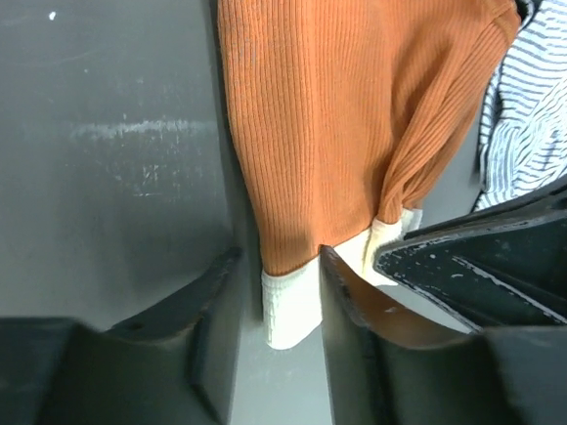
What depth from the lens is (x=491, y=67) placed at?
6.33 inches

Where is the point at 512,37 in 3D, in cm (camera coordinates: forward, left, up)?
(15.9, -9.6, 7.4)

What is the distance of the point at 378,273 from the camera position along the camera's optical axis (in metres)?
0.186

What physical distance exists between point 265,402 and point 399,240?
3.96 inches

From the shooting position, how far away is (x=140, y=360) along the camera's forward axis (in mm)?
46

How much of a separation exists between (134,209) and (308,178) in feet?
0.202

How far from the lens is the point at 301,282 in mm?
155

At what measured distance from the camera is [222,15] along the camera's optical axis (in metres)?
0.119

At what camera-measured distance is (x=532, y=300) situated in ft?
0.486

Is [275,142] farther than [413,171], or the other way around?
[413,171]

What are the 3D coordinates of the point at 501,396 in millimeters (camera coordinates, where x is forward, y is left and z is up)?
(32, -18, -15)

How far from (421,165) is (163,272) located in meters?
0.117

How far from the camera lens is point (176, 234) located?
0.133 meters

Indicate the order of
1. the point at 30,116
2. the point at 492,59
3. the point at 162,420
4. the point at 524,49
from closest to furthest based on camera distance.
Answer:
1. the point at 162,420
2. the point at 30,116
3. the point at 492,59
4. the point at 524,49

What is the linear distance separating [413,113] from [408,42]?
0.103 feet

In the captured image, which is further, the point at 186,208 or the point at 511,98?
the point at 511,98

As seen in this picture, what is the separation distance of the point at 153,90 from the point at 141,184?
0.029m

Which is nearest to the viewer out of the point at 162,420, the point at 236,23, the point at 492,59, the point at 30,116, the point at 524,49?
the point at 162,420

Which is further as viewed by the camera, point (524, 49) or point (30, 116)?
point (524, 49)

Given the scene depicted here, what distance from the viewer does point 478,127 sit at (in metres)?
0.260

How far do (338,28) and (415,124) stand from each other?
52 millimetres

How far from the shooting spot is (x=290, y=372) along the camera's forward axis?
192 millimetres

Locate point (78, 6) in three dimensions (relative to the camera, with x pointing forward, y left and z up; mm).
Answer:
(98, 54, 55)
